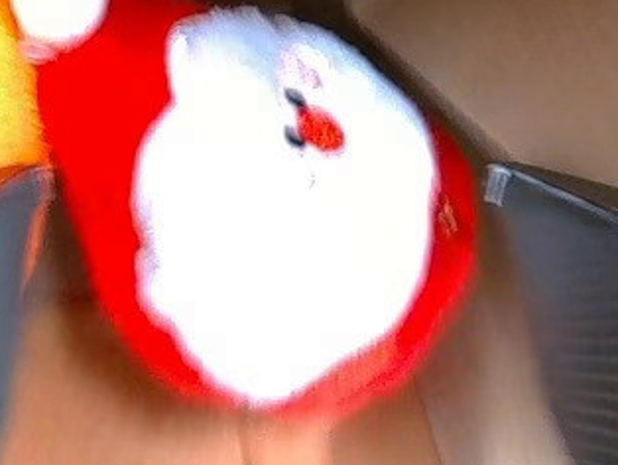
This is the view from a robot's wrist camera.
the spot at pixel [571, 217] camera range	9.2 cm.
the spot at pixel [532, 178] ↔ the spot at pixel [532, 225] distance	0.7 cm.
distance from camera to the spot at pixel [532, 225]	10.3 cm.
